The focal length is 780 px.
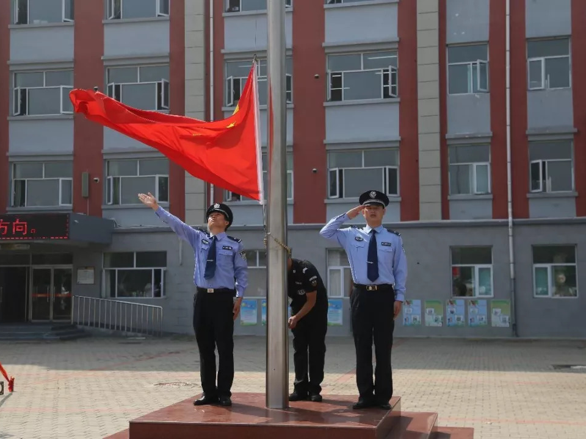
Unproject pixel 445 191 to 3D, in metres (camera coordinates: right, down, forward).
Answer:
(4.43, -0.81, 22.80)

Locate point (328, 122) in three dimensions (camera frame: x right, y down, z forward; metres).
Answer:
(1.07, -2.90, 23.56)

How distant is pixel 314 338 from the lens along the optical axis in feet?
25.4

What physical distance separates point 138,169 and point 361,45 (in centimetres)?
788

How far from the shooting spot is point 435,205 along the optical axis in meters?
22.6

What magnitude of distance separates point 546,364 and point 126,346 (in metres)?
10.5

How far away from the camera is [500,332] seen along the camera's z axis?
21991mm

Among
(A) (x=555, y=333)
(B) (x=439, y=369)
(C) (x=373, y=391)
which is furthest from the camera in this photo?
(A) (x=555, y=333)

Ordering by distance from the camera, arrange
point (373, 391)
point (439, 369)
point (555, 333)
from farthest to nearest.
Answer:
point (555, 333)
point (439, 369)
point (373, 391)

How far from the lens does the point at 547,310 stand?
21.7m

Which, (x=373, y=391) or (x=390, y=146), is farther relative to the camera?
(x=390, y=146)

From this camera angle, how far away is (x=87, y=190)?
80.6 ft

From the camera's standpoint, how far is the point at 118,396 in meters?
11.0

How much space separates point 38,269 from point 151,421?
20.6 metres

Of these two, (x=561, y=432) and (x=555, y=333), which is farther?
(x=555, y=333)

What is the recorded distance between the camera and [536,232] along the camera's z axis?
2196 cm

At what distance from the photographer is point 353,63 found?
930 inches

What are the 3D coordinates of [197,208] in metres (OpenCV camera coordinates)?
(-2.91, -0.34, 23.87)

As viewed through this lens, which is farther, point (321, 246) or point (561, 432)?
point (321, 246)

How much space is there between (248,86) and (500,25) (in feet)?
56.4

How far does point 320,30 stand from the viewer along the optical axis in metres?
23.7

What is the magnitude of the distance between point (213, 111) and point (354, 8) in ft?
17.3

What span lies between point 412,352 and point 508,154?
7303 millimetres
